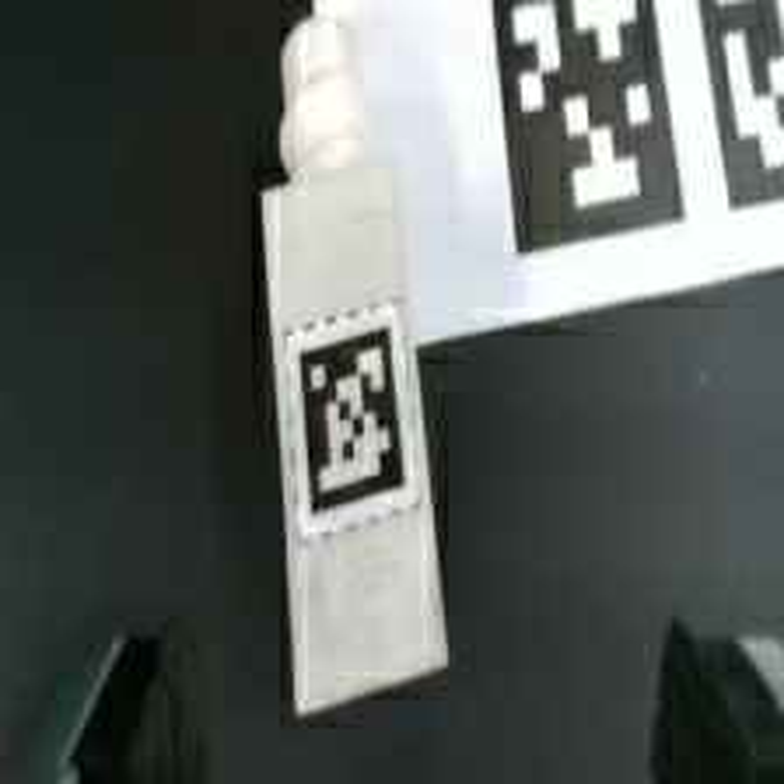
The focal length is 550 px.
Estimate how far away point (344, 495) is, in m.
0.115
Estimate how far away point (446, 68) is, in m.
0.159
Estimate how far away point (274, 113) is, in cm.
15.7
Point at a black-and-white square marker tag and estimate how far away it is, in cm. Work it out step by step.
Position in the image: (589, 134)
Edges: (508, 126), (665, 109)
Size in the image = √((665 − 508)² + (126 − 109)²) = 158 px
Actual size ≈ 4.5 cm
Distance from the camera = focal length × actual size ÷ size in the image = 550 × 4.5 ÷ 158 = 15.7 cm
